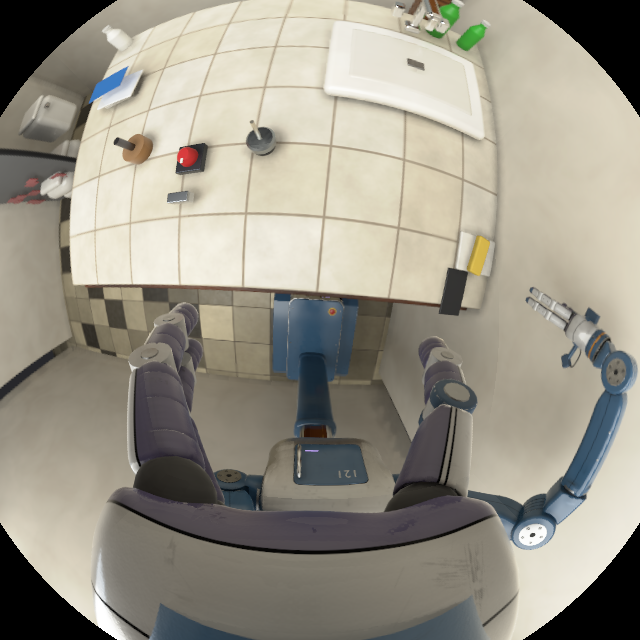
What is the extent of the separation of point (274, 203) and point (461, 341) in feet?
2.802

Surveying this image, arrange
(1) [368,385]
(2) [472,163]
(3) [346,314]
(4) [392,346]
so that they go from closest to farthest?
(2) [472,163] → (3) [346,314] → (4) [392,346] → (1) [368,385]

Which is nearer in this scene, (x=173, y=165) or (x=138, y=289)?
(x=173, y=165)

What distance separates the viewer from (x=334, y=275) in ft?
2.119

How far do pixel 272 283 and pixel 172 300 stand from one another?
133.3cm

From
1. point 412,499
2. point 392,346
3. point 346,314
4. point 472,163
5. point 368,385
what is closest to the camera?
point 412,499

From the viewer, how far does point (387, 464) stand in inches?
42.54

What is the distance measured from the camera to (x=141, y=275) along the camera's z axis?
0.604 metres

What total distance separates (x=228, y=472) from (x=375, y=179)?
33.32 inches

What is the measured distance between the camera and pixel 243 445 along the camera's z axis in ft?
3.712

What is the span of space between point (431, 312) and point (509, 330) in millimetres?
527

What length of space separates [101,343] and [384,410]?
2.793 metres

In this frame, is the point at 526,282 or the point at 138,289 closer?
the point at 526,282

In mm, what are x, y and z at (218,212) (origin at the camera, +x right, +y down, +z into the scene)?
(-292, -309, 563)

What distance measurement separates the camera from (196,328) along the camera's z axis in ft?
5.262

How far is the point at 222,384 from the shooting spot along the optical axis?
5.387 feet

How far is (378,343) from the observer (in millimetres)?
1718

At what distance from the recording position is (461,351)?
80.6 centimetres

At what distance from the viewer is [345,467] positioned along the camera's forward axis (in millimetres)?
426

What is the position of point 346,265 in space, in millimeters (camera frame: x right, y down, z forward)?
(76, -156, 637)

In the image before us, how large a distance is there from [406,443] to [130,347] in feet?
7.996

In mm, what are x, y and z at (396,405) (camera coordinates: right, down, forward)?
(506, 566, 1381)

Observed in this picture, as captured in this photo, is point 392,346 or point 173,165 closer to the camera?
point 173,165
